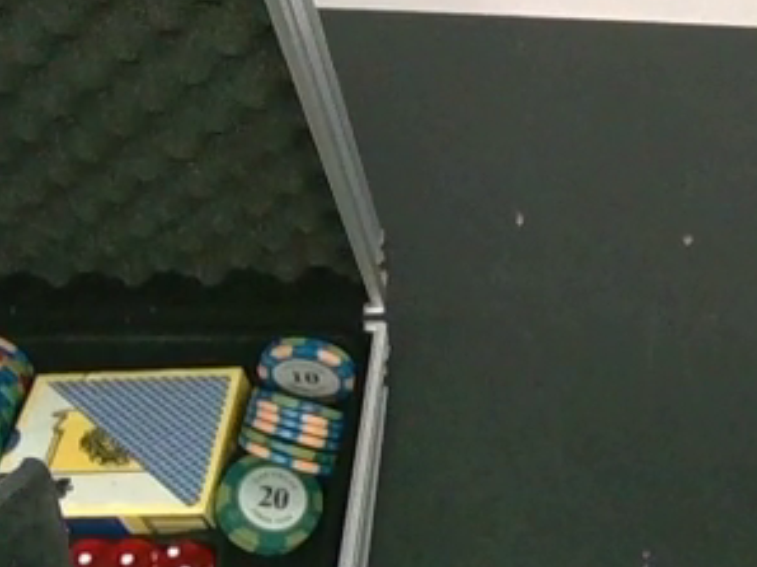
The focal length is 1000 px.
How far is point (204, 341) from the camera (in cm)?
42.4
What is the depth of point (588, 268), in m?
0.489
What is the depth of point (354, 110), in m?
0.581
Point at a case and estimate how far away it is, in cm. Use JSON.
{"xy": [39, 100], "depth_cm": 33.4}
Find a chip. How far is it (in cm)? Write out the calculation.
Pixel: (270, 507)
Endpoints: (216, 490), (316, 528)
Span in the image = √((316 - 216)² + (528 - 490)²) = 107 px
Real span ≈ 4.0 cm
Distance from the camera = focal length · real span / span in the image = 1000 · 4.0 / 107 = 37.4 cm
